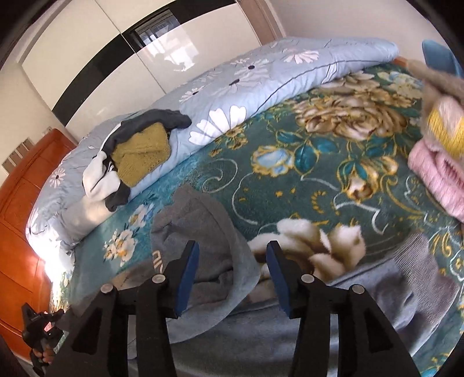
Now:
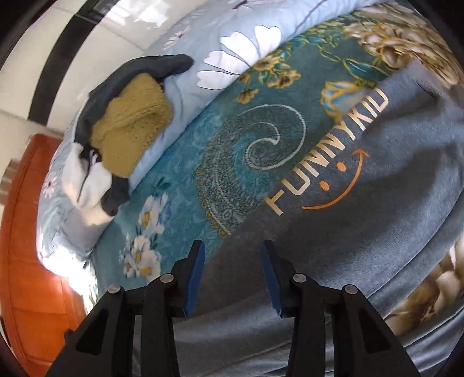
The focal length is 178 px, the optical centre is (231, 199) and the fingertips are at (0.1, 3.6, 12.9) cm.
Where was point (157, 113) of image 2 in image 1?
[161, 151]
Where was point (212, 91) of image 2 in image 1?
[196, 145]
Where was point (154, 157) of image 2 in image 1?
[151, 180]
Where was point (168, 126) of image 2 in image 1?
[165, 161]
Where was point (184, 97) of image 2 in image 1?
[179, 146]
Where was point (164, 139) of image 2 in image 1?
[161, 169]
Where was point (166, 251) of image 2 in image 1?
[142, 237]
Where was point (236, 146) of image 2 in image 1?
[199, 180]
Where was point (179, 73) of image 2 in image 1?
[181, 128]
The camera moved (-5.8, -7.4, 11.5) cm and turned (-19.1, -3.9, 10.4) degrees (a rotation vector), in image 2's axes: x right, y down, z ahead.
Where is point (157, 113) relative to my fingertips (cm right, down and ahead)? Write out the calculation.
Match in image 1: (161, 151)
Lens distortion: too large to triangulate
Depth ≈ 20.9 cm
Right of the camera ≈ -10.2 cm
Down from the camera ≈ -11.8 cm
From the fingertips = (right, down, depth) - fingertips = (-10.2, -11.8, 20.9) - (0.1, 3.6, 12.9) = (-10.3, -15.4, 8.0) cm
If I closed now, would that point be between the fingertips? no
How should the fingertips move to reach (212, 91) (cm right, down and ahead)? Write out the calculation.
Match in image 1: (196, 145)
Lens distortion: significant, but it mostly cancels in the depth
Without the rotation = (196, 145) rotated by (19.1, 3.9, -10.4) degrees = (187, 80)
Disparity in x = 187 - 212 = -25 px
Pixels from centre = 187 - 231 = -44 px
Depth = (focal length · move right - pixels from centre · move ahead) / disparity = (178 · (-5.8) - (-44) · 11.5) / (-25) = (-1032.4 - (-506)) / (-25) = -526.4 / (-25) = 21.1 cm
Right of the camera ≈ -2.6 cm
Down from the camera ≈ -14.9 cm
From the fingertips = (right, down, depth) - fingertips = (-2.6, -14.9, 21.1) - (0.1, 3.6, 12.9) = (-2.7, -18.5, 8.2) cm
If I closed now, would that point be between the fingertips? no
